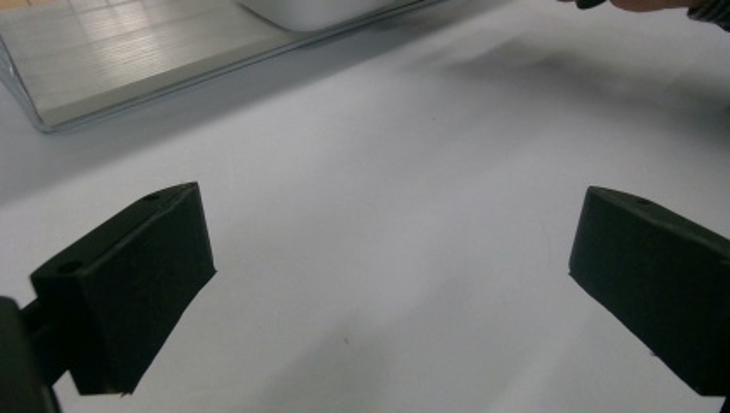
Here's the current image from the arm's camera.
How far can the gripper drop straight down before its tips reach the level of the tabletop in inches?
2.2 inches
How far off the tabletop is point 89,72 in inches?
0.6 inches
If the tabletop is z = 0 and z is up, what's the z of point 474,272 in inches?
0.0 inches
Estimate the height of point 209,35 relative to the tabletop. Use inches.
0.6 inches
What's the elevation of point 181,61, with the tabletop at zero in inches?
0.6 inches
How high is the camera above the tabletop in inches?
5.5 inches
